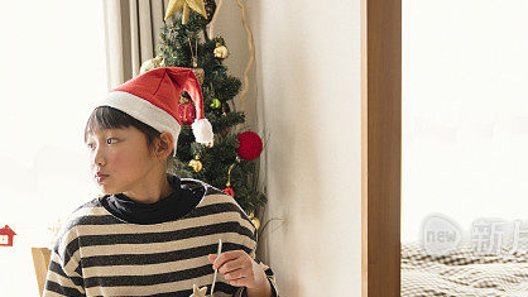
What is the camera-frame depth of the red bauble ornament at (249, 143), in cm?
330.5
